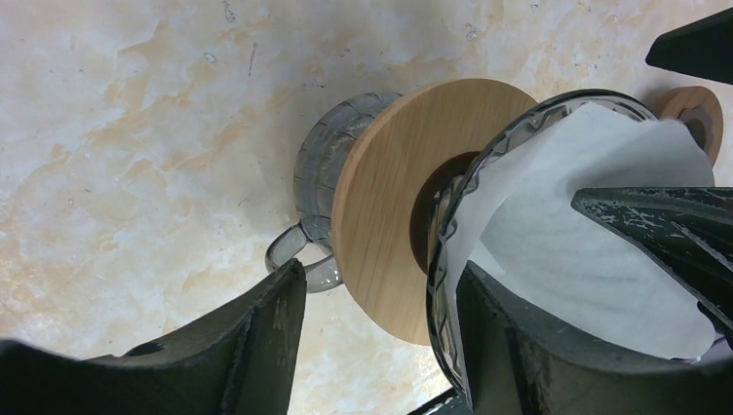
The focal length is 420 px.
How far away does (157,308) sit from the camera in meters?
0.245

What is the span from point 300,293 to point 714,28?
0.615ft

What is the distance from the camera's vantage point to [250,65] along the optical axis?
236 millimetres

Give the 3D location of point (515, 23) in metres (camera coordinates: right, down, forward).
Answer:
(0.105, -0.129, 0.294)

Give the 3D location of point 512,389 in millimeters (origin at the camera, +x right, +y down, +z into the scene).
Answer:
(30, 38, 85)

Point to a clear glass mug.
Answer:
(321, 177)

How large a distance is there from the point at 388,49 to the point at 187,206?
0.499ft

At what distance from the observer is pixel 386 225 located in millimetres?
169

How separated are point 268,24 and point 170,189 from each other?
105mm

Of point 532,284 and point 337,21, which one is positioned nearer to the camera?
point 532,284

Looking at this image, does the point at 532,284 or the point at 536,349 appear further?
the point at 532,284

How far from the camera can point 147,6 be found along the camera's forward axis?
21.1 cm

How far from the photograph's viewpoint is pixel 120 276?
0.234 metres

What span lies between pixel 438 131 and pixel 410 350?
21.1 centimetres

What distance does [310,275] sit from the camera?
0.622 feet

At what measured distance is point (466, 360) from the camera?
0.124 meters

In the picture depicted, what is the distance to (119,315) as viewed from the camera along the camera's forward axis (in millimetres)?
238

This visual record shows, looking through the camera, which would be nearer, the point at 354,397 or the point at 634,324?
the point at 634,324
